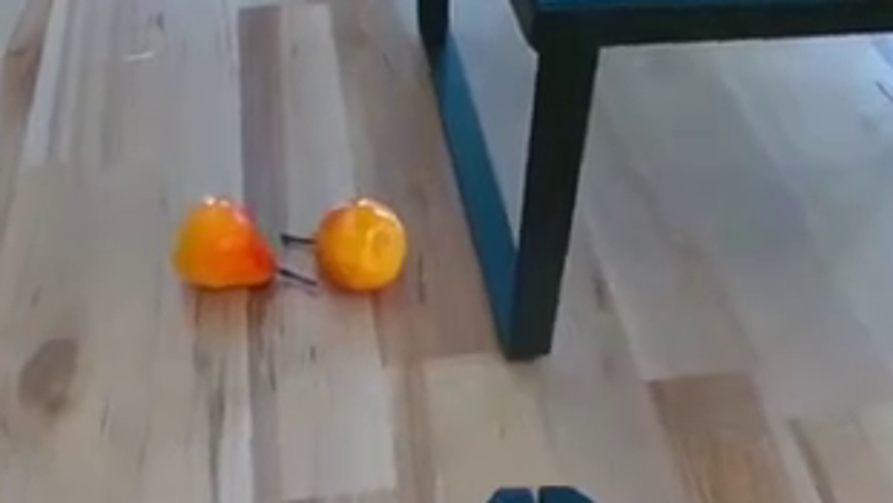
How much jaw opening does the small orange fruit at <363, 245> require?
31 mm.
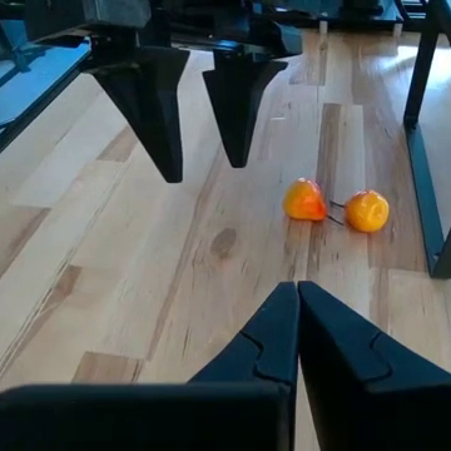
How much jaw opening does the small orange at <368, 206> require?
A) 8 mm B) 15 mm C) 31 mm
C) 31 mm
